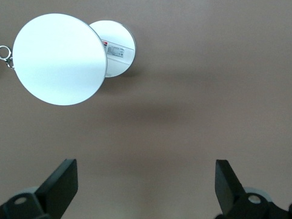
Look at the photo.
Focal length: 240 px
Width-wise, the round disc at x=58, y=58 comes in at 114mm.
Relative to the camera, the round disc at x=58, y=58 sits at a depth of 292mm.
